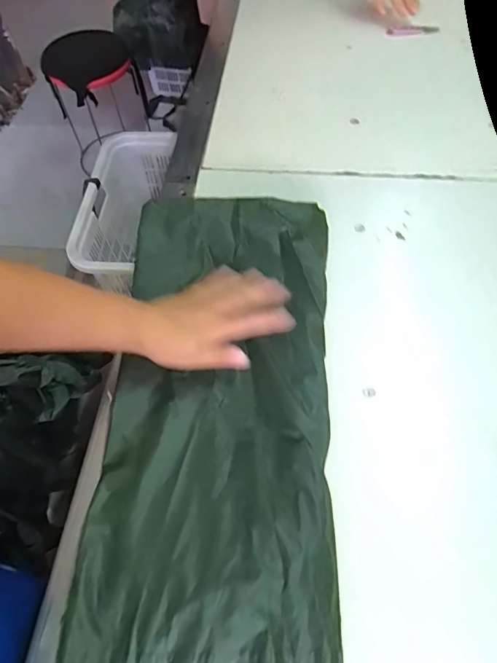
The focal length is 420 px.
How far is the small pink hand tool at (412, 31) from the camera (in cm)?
87.6
